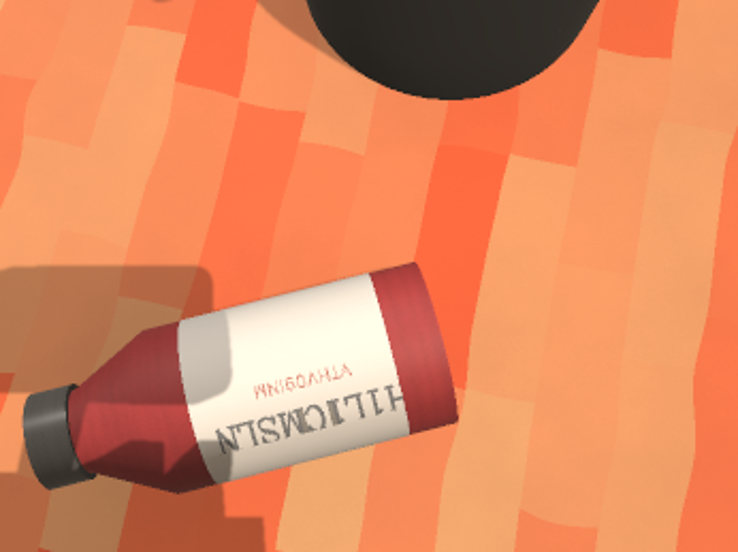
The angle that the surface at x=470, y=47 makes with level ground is 87 degrees.
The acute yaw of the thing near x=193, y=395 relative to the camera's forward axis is 80 degrees.
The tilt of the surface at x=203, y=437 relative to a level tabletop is 32 degrees.
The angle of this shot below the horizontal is 77 degrees.
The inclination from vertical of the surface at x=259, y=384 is 83 degrees.
